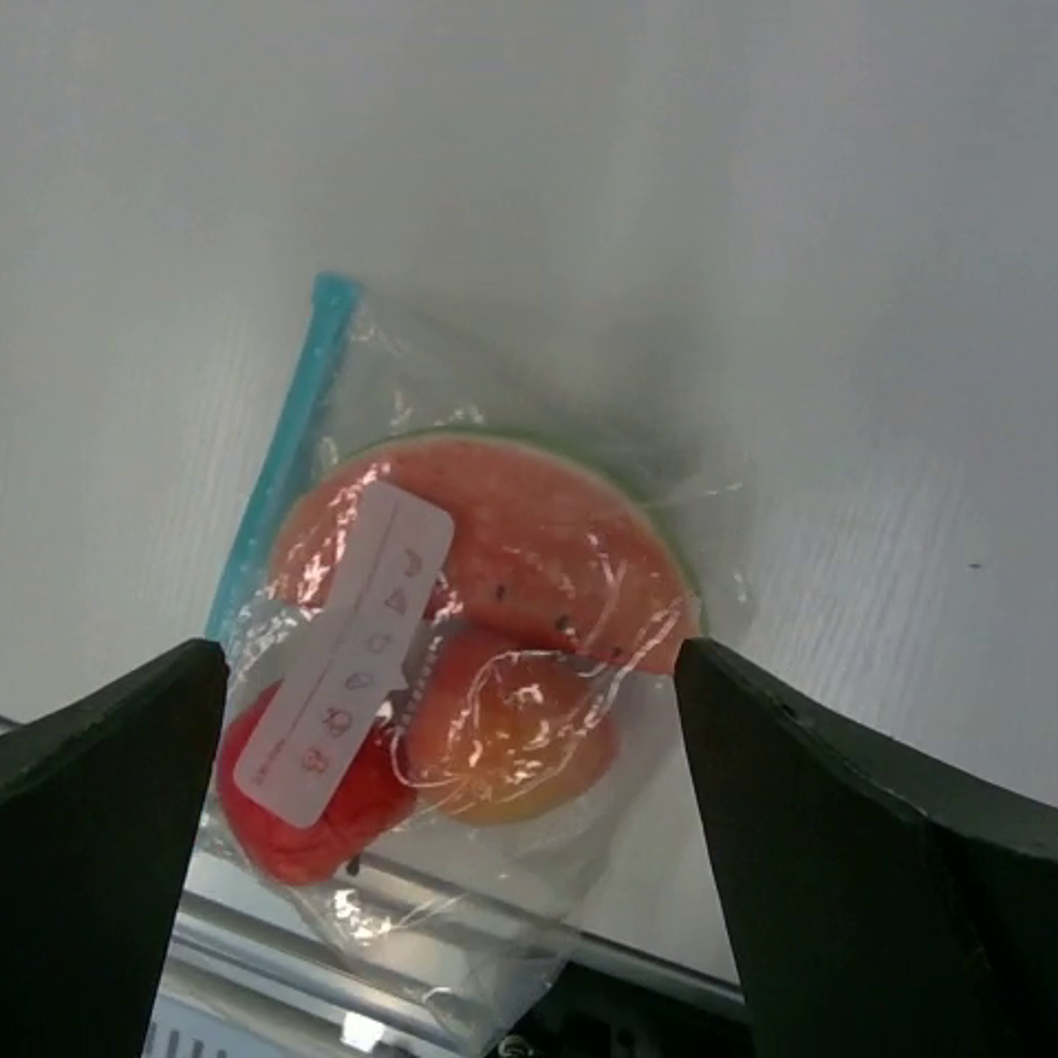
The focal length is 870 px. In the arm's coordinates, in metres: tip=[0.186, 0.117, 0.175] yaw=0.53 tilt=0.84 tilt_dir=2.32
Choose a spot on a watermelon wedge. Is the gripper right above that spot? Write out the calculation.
Watermelon wedge: pixel (560, 563)
Spot straight below the gripper: (544, 582)
Offset right in the picture ≈ 0.005 m
Offset up in the picture ≈ 0.006 m
Picture right, in the arm's axes = (cos(yaw), sin(yaw)) = (cos(0.53), sin(0.53)) = (0.863, 0.506)
Picture up, in the arm's axes = (-sin(yaw), cos(yaw)) = (-0.506, 0.863)
Move = offset right × picture right + offset up × picture up = 0.005 × (0.863, 0.506) + 0.006 × (-0.506, 0.863) = (0.001, 0.008) m
Goal = tip + move = (0.186, 0.117) + (0.001, 0.008) = (0.187, 0.125) m
Length of the move = √(0.001² + 0.008²) = 0.008 m
Lined up (within 0.02 m)? 0.008 < 0.02, so yes
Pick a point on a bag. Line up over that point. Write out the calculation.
Bag: pixel (457, 605)
Spot straight below the gripper: (544, 582)
Offset right in the picture ≈ -0.027 m
Offset up in the picture ≈ -0.008 m
Picture right, in the arm's axes = (cos(yaw), sin(yaw)) = (cos(0.53), sin(0.53)) = (0.863, 0.506)
Picture up, in the arm's axes = (-sin(yaw), cos(yaw)) = (-0.506, 0.863)
Move = offset right × picture right + offset up × picture up = -0.027 × (0.863, 0.506) + (-0.008) × (-0.506, 0.863) = (-0.019, -0.021) m
Goal = tip + move = (0.186, 0.117) + (-0.019, -0.021) = (0.167, 0.096) m
Length of the move = √((-0.019)² + (-0.021)²) = 0.028 m
Lined up already (within 0.02 m)? 0.028 ≥ 0.02, so no
